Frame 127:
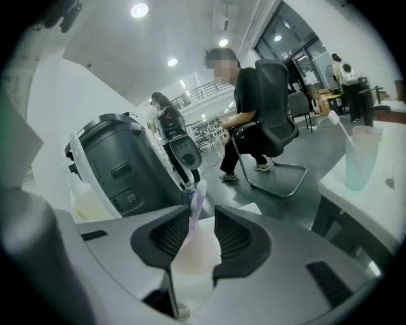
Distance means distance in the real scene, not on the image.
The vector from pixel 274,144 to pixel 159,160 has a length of 79.0 cm.
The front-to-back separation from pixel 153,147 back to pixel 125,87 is 255.0 cm.
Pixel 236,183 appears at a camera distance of 118.7 cm.
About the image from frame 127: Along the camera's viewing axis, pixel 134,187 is 45.6 cm out.
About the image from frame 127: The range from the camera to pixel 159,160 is 64.0 cm.
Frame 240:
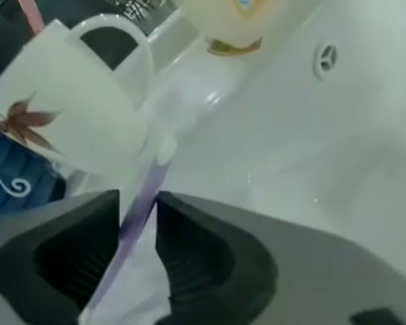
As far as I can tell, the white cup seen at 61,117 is 8.1 cm from the camera.
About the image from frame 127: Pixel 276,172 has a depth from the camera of 94.1 cm.
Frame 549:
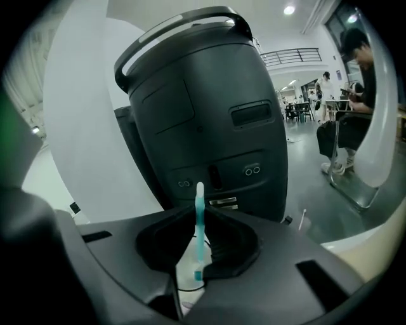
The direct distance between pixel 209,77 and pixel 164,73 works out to 13.2 cm.
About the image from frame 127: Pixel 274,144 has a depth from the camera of 53.1 cm.
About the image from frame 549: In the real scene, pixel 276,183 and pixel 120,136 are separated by 57.2 cm, point to point.
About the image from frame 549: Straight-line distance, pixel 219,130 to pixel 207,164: 10.6 cm.
